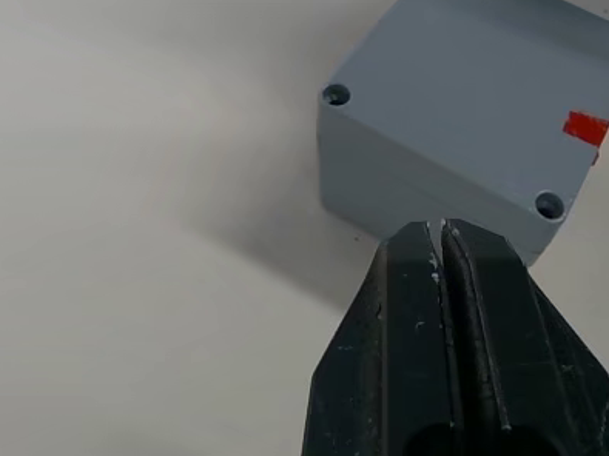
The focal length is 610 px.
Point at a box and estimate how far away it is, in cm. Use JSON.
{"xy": [478, 116], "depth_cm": 15.9}
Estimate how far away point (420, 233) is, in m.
0.086
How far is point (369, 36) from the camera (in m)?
0.169
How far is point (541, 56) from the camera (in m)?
0.171
